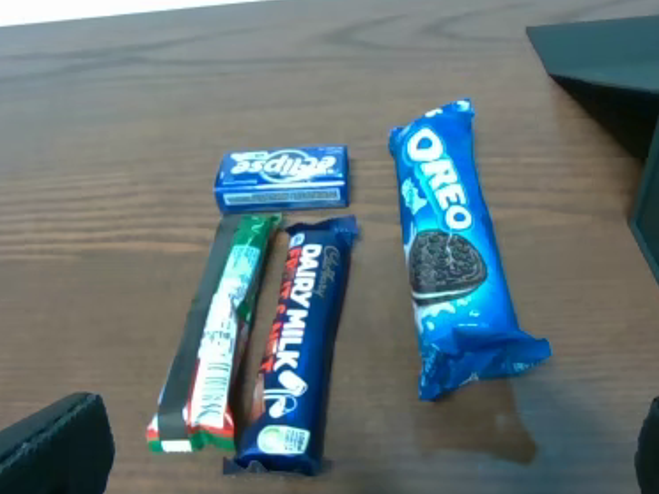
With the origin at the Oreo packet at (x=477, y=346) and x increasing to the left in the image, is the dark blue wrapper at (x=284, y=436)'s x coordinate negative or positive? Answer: positive
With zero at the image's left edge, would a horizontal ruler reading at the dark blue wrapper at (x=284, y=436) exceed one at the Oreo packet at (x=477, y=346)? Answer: no
